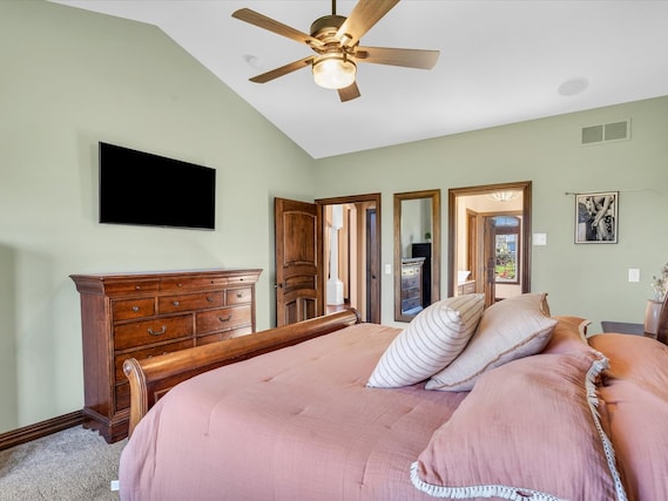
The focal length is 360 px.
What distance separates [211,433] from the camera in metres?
1.21

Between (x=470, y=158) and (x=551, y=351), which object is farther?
(x=470, y=158)

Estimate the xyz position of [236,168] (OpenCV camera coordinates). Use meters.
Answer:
(-1.14, -0.96, 4.20)

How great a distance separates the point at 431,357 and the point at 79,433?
9.10ft

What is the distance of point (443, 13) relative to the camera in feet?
8.74

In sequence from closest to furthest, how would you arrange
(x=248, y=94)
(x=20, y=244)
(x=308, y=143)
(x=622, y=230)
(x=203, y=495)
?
1. (x=203, y=495)
2. (x=20, y=244)
3. (x=622, y=230)
4. (x=248, y=94)
5. (x=308, y=143)

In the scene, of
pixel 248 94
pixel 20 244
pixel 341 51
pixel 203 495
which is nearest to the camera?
pixel 203 495

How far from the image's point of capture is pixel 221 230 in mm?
4021

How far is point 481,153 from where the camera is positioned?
13.4 feet

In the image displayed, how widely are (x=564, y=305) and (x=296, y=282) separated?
310 centimetres

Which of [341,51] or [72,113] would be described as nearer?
[341,51]

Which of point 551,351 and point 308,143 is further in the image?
point 308,143

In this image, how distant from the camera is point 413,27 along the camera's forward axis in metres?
2.82

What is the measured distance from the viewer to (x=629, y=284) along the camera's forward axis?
11.1 feet

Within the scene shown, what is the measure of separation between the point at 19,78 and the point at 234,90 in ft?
6.53

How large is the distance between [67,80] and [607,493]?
3762 millimetres

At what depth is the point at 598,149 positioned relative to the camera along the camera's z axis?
11.5 ft

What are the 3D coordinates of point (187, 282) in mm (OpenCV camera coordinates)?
(-1229, 264, 3019)

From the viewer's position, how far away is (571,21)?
8.48 ft

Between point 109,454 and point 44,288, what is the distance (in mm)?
1284

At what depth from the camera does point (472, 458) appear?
2.62 ft

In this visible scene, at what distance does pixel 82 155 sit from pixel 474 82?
3444mm

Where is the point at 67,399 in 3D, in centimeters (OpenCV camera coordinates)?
(-205, 114, 277)
